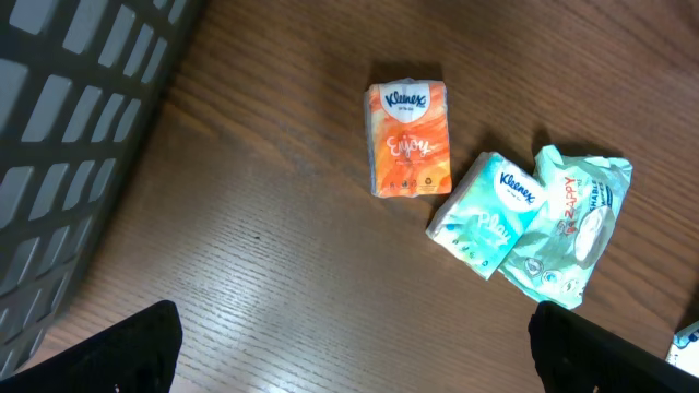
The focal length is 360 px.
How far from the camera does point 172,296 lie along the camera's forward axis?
25.7 centimetres

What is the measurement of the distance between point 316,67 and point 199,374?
0.24 meters

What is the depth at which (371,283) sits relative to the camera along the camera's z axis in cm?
26.8

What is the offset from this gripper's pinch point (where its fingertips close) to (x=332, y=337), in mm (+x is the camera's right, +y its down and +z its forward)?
(-14, 73, 175)

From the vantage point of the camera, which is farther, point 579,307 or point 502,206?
point 579,307

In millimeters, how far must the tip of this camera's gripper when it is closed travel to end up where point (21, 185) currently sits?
136

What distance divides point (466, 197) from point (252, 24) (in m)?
0.19

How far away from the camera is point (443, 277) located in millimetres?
273

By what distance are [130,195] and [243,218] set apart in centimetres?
7.9

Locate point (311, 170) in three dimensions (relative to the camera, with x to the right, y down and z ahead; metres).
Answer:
(-0.029, -0.019, 0.256)

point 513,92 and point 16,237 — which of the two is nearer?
point 16,237

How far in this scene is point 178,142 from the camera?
247 millimetres

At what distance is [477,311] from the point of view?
27.8 centimetres

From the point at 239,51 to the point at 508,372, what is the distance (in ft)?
1.05

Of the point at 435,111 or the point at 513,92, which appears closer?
the point at 435,111

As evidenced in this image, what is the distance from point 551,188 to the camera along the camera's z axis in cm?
24.4

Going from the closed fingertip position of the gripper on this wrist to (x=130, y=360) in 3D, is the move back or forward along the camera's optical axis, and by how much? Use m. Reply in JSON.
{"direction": "back", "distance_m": 0.019}

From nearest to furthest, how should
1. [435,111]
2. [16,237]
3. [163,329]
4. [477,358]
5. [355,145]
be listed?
[163,329], [16,237], [435,111], [355,145], [477,358]

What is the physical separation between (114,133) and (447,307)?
0.25m

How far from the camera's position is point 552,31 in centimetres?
26.1

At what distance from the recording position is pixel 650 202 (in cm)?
28.1

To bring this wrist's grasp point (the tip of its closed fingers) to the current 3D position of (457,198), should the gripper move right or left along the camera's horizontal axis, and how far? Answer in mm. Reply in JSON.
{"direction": "right", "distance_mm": 73}

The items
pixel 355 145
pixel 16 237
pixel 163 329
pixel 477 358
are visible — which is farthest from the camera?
pixel 477 358

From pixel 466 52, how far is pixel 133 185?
25.6 cm

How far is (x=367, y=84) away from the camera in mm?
253

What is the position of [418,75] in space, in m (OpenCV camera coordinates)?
(0.048, -0.088, 0.256)

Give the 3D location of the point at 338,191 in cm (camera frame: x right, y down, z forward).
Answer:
(-1.0, -0.4, 25.9)
